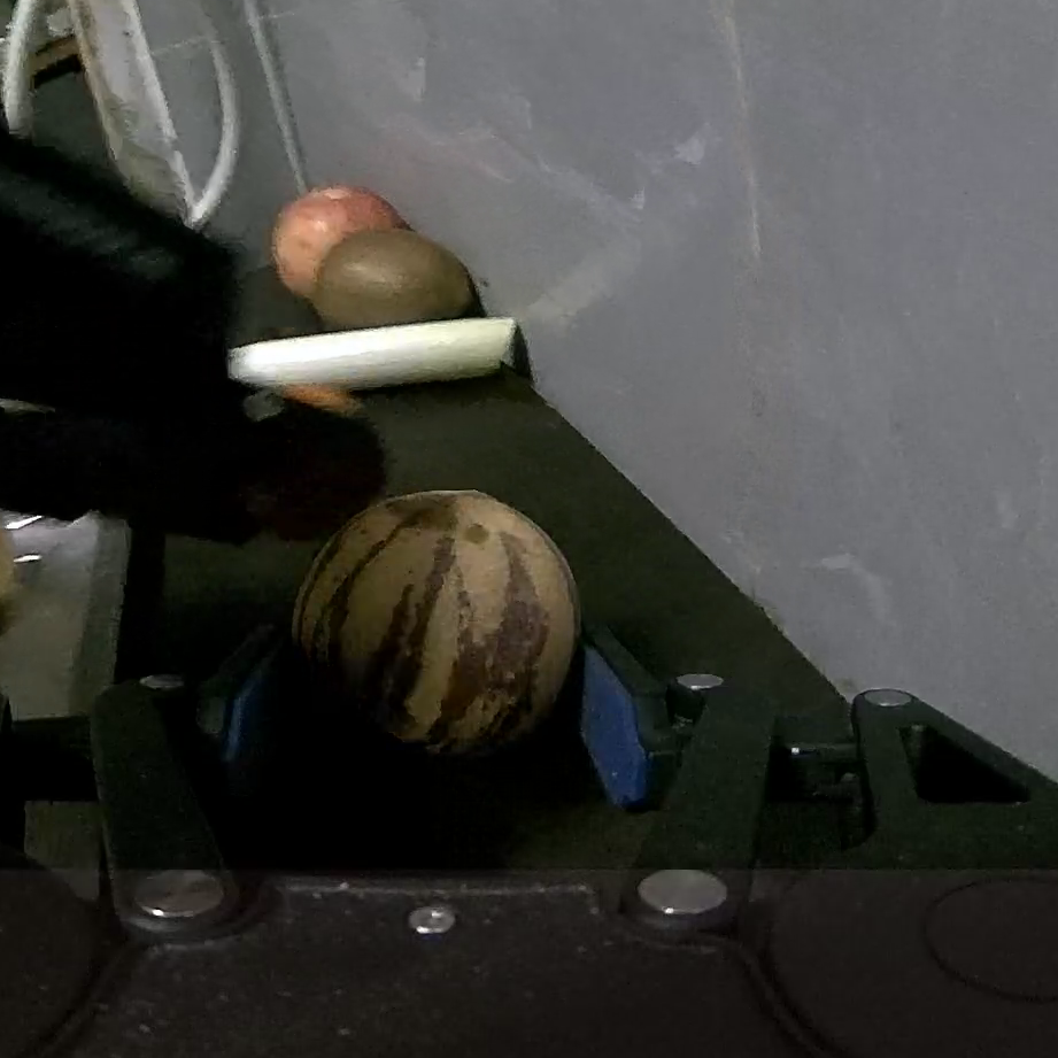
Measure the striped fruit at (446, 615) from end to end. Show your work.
True span: about 4.4 cm
Opposite edges: (346, 525), (549, 708)
Apparent span = sqrt((549 - 346)^2 + (708 - 525)^2) = 273 px
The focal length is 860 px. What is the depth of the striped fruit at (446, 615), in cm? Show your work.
Depth = focal length * true span / apparent span = 860 * 4.4 / 273 = 13.9 cm
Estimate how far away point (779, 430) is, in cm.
15.9
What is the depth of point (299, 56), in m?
0.481
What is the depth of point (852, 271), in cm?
12.3
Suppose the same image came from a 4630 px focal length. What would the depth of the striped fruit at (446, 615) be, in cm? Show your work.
Depth = focal length * true span / apparent span = 4630 * 4.4 / 273 = 74.6 cm
